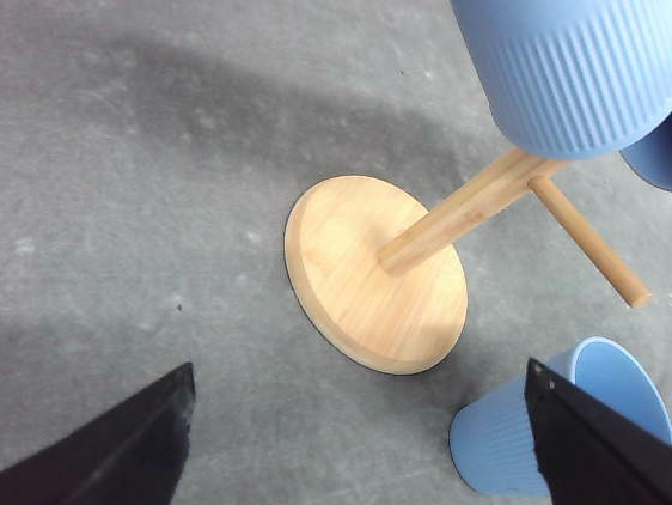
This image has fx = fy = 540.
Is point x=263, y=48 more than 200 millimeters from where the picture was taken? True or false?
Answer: true
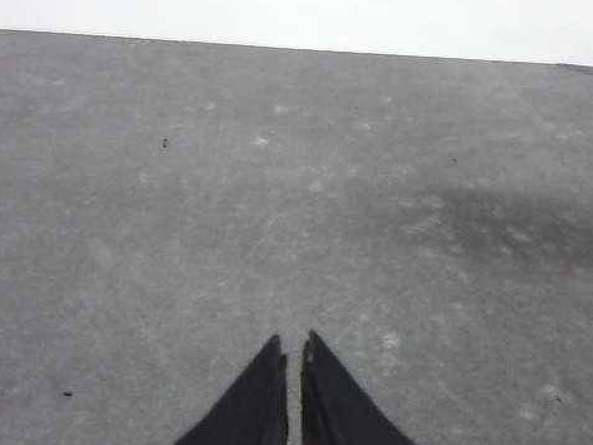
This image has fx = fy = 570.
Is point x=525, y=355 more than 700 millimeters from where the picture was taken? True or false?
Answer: false
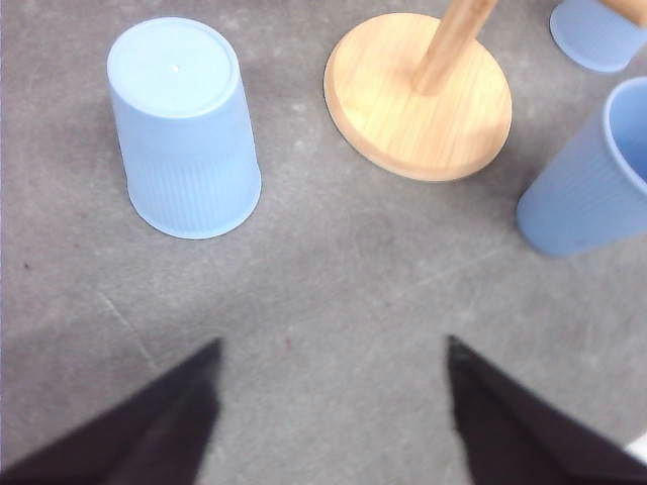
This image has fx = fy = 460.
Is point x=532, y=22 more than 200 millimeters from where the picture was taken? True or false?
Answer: true
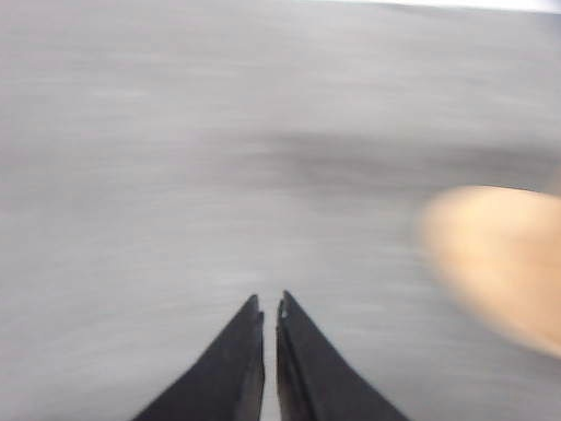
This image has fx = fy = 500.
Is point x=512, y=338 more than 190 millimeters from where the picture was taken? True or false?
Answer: true
